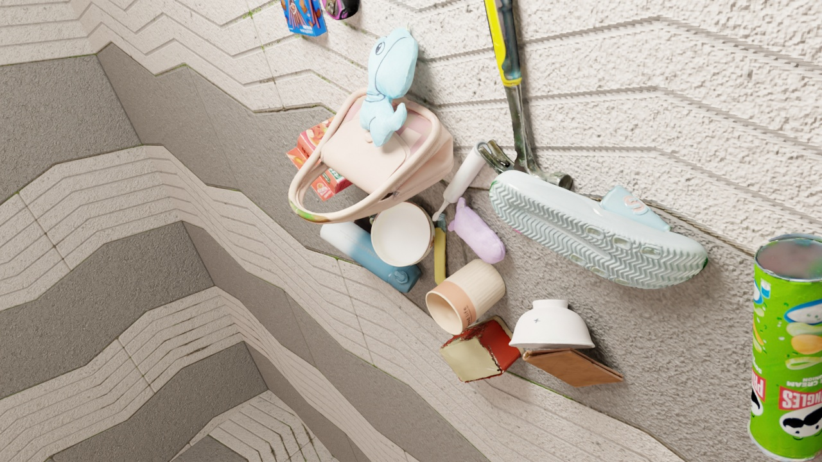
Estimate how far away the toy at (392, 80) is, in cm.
80.7
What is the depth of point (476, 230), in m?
0.884
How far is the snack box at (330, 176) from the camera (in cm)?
102.5
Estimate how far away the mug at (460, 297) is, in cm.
96.6
